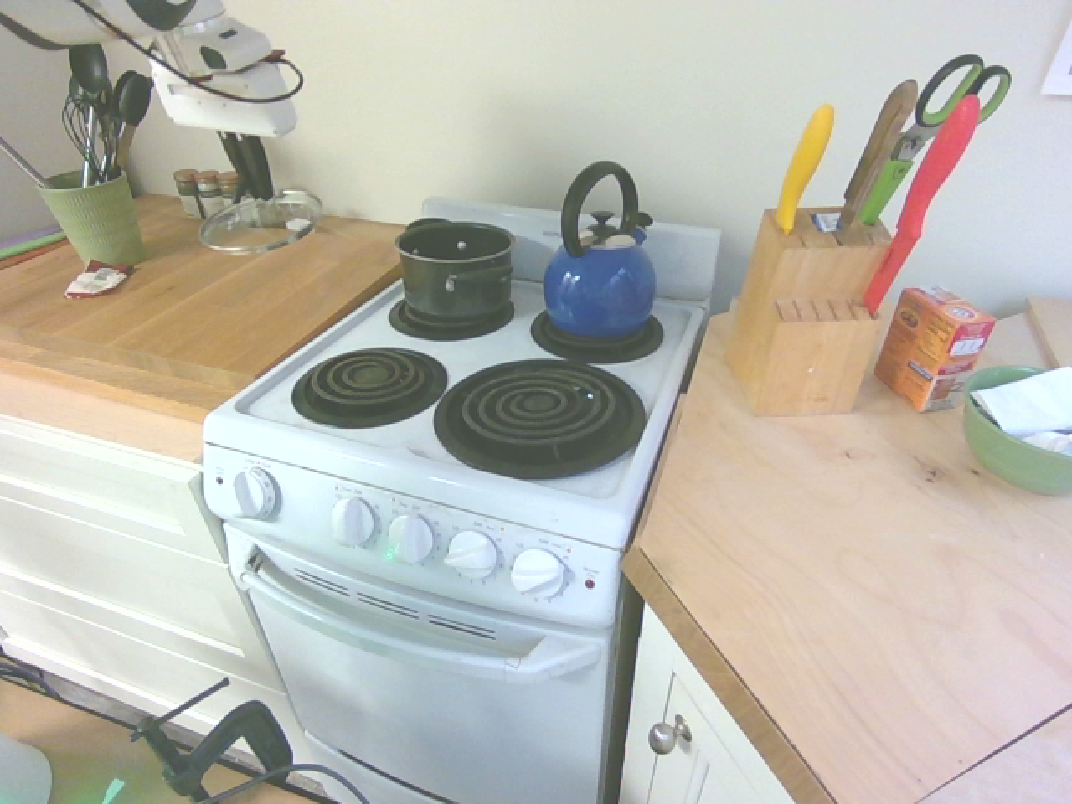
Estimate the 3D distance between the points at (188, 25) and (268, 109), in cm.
11.0
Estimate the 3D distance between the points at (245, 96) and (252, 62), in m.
0.043
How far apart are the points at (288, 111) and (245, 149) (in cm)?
9.8
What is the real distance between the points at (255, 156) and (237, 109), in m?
0.071
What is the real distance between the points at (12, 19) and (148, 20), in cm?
12.6
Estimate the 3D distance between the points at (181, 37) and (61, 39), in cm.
11.3
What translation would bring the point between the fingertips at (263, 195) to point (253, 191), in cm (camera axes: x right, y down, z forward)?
-0.9, -0.1, -1.1
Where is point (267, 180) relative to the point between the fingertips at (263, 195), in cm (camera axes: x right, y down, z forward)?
1.1, -1.5, -1.6
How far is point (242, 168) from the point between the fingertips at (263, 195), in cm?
4.3
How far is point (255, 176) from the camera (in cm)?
85.8
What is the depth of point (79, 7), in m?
0.621
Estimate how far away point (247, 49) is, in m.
0.725
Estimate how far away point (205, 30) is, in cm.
72.3
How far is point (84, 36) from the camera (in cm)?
65.2
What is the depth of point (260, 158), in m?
0.852
